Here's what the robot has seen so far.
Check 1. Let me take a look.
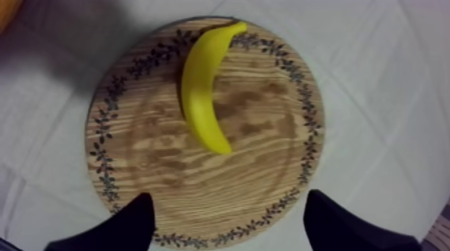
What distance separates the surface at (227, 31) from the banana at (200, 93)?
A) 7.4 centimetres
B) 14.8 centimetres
A)
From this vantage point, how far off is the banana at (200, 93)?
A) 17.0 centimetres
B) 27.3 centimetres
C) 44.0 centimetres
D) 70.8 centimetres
B)
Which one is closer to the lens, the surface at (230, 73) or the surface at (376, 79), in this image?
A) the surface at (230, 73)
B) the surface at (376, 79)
A)
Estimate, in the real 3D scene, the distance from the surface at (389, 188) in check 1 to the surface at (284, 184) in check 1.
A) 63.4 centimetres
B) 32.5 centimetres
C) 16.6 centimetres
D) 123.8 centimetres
B)
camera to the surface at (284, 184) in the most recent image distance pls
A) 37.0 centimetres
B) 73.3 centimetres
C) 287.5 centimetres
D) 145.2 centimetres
A)
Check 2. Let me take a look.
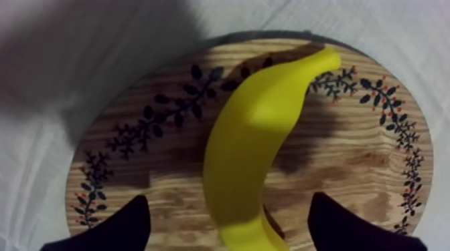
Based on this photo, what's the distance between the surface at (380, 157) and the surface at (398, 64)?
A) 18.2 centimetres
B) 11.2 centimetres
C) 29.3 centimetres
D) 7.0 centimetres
D)
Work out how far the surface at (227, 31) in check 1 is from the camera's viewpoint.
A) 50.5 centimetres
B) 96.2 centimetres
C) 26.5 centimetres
C)
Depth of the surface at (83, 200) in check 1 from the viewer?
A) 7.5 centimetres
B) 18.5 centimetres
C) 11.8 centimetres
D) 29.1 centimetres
D)
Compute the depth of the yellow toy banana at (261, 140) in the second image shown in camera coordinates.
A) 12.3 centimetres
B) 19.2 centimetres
A)
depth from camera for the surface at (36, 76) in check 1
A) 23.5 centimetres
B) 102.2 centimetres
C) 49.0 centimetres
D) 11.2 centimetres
A)
